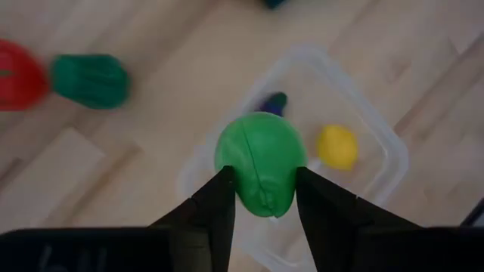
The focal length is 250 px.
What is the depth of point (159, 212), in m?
0.26
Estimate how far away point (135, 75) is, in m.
0.23
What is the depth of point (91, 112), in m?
0.23
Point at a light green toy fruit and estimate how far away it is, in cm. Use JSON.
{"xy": [261, 170], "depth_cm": 10.7}
